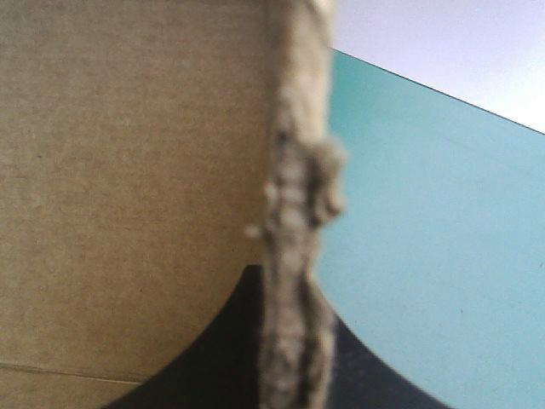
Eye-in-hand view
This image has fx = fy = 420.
- How far from the camera would you say the teal-green cover seen at (426, 214) is in centimetres?
- 43.2 centimeters.
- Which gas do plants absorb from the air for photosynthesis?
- Carbon dioxide
- If you measured straight from pixel (491, 251) to the teal-green cover seen at (426, 214) with a ruler, what would you get in centimetres?
- 6.9 centimeters.
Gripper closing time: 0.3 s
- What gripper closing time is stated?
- 0.3 seconds
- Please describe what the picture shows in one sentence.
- The picture is a close-up of a brown cardboard surface with a blurred, ragged edge, beside a plain teal surface, with a dark shape at the bottom and a pale area in the upper right corner.
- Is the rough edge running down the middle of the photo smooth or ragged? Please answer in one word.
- Ragged
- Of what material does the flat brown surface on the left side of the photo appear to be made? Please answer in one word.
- Cardboard
